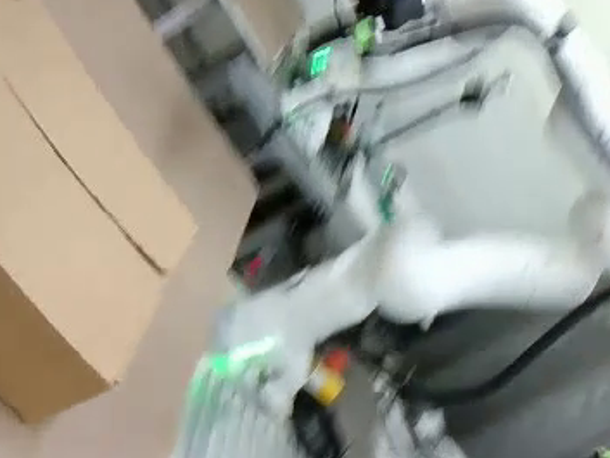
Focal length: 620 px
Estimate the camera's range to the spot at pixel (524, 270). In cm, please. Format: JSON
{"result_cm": 80.6}
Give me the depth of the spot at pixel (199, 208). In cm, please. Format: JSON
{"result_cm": 87.3}
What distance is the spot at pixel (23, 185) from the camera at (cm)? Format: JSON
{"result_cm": 41.7}
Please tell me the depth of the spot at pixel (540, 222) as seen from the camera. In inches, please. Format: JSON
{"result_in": 140.7}
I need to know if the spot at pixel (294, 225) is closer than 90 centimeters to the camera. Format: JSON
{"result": false}
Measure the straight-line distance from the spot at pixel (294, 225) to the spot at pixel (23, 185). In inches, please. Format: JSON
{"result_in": 65.3}
